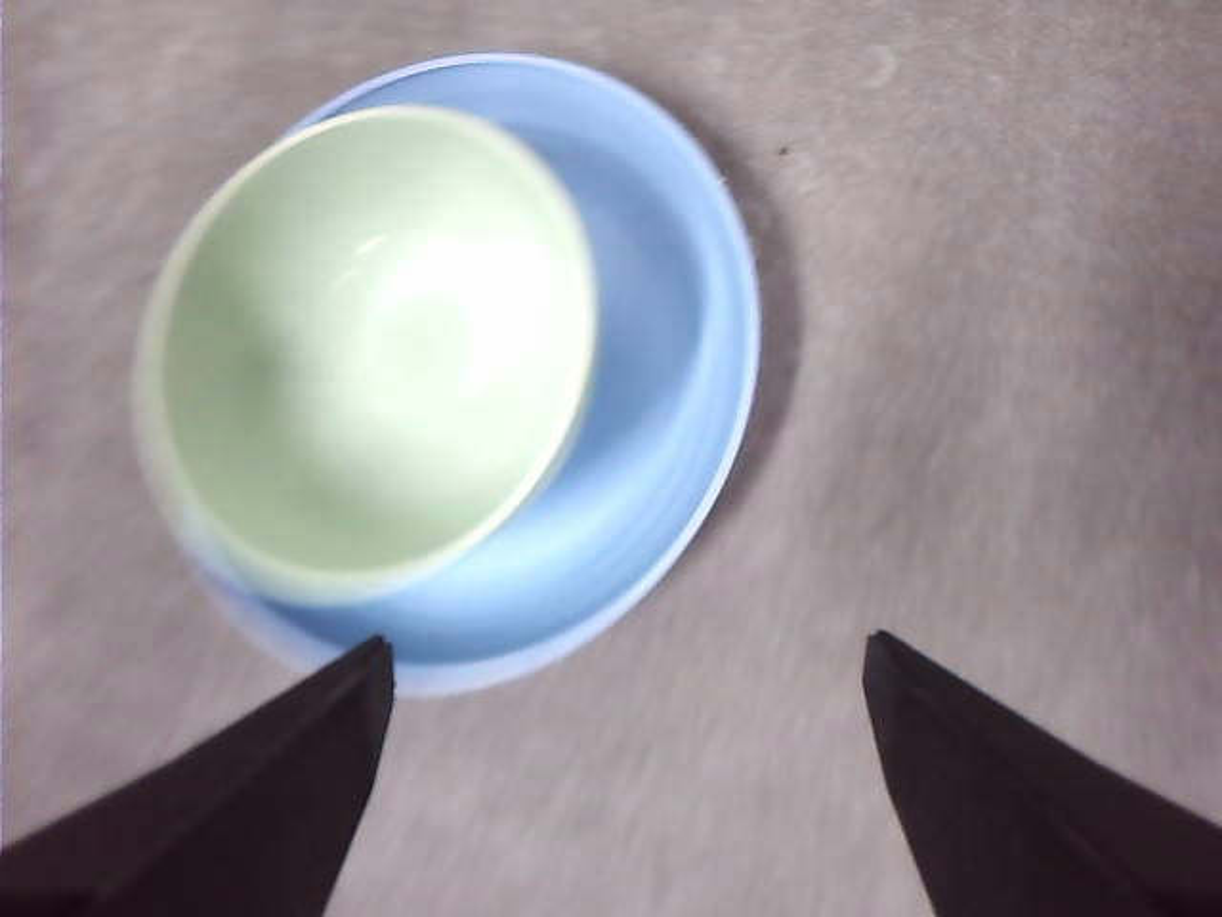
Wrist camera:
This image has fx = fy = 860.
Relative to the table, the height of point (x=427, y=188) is 4.0 centimeters.
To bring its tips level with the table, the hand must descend 14.4 centimeters.
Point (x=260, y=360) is 2.9 centimeters above the table.
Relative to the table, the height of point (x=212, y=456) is 4.4 centimeters.
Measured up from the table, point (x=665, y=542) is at 1.9 centimeters.
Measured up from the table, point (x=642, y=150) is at 1.7 centimeters.
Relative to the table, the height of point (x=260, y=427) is 3.0 centimeters.
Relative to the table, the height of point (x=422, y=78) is 2.3 centimeters.
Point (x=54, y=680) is 0.0 centimeters above the table.
